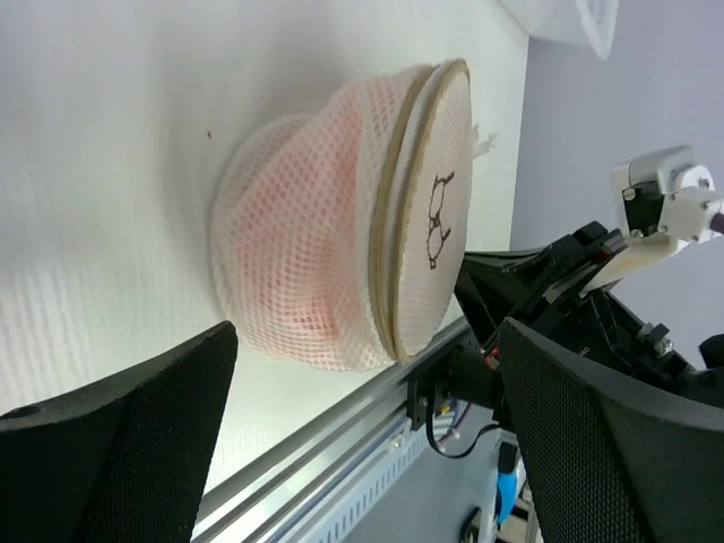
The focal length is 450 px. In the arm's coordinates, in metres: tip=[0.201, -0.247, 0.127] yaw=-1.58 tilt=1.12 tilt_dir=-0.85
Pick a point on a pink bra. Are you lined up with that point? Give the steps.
Pink bra: at (283, 259)
Where the gripper would land if it went straight down: (154, 281)
Offset right in the picture: about 0.037 m
Offset up in the picture: about 0.009 m
Picture right, in the arm's axes = (cos(yaw), sin(yaw)) = (cos(-1.58), sin(-1.58)) = (-0.009, -1.000)
Picture up, in the arm's axes = (-sin(yaw), cos(yaw)) = (1.000, -0.009)
Move = offset right * picture right + offset up * picture up = 0.037 * (-0.009, -1.000) + 0.009 * (1.000, -0.009) = (0.009, -0.037) m
Goal = tip + move = (0.201, -0.247) + (0.009, -0.037) = (0.210, -0.284) m
Length of the move = sqrt(0.009^2 + (-0.037)^2) = 0.038 m
Lined up (within 0.02 m)? 0.038 >= 0.02, so no
